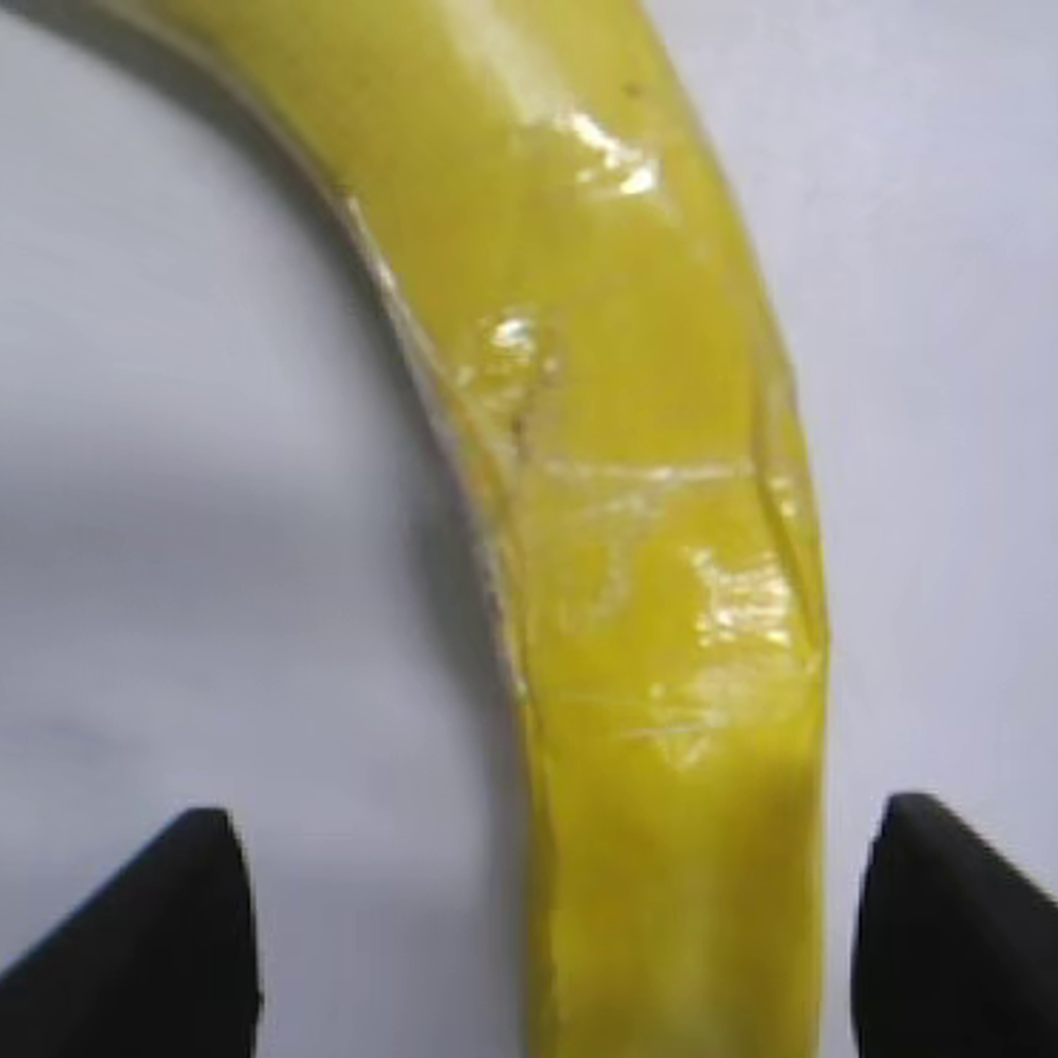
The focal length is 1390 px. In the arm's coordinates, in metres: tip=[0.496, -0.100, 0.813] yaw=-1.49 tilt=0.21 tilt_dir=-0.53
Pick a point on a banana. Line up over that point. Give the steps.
Banana: pixel (644, 573)
Spot straight below the gripper: (558, 895)
Offset right in the picture ≈ 0.007 m
Offset up in the picture ≈ 0.029 m
Picture right, in the arm's axes = (cos(yaw), sin(yaw)) = (cos(-1.49), sin(-1.49)) = (0.081, -0.997)
Picture up, in the arm's axes = (-sin(yaw), cos(yaw)) = (0.997, 0.081)
Move = offset right × picture right + offset up × picture up = 0.007 × (0.081, -0.997) + 0.029 × (0.997, 0.081) = (0.029, -0.005) m
Goal = tip + move = (0.496, -0.100) + (0.029, -0.005) = (0.525, -0.105) m
Length of the move = √(0.029² + (-0.005)²) = 0.029 m
Lined up already (within 0.02 m)? 0.029 ≥ 0.02, so no
